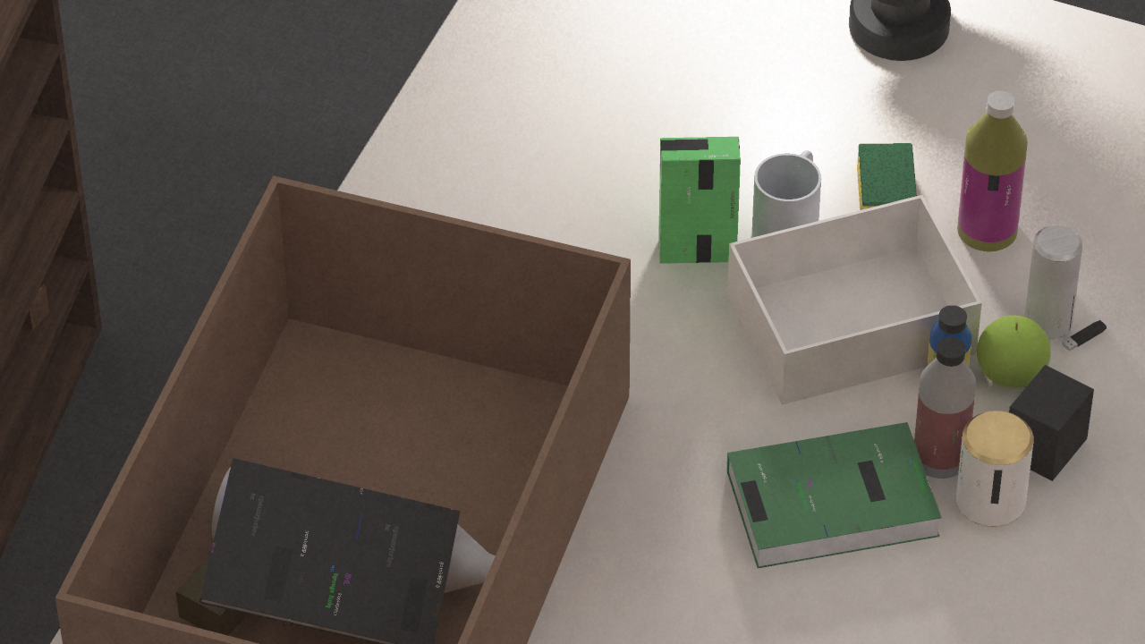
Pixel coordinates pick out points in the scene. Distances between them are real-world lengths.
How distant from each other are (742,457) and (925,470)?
0.197 meters

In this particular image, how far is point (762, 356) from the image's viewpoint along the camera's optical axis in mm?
4449

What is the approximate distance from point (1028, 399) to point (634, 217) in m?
0.544

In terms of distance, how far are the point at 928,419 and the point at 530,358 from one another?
0.444m

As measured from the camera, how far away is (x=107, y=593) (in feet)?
13.450

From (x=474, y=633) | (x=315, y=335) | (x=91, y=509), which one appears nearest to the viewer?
(x=474, y=633)

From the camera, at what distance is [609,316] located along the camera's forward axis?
4228mm

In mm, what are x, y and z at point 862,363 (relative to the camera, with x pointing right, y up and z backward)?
(315, -45, -4415)

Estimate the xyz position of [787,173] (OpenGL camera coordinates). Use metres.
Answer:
(0.241, 0.167, -4.564)

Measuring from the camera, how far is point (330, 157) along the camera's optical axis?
565.2cm

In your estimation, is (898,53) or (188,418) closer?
(188,418)

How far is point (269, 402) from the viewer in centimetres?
442.2

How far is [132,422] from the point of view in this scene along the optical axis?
533.0 centimetres

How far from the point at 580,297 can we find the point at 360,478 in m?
0.306

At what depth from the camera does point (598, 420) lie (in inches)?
169.27

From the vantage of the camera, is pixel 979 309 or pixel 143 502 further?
pixel 979 309

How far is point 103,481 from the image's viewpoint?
526.3cm

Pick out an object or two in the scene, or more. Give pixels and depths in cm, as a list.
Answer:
- box (1055, 419): 429.7 cm
- can (994, 468): 423.0 cm
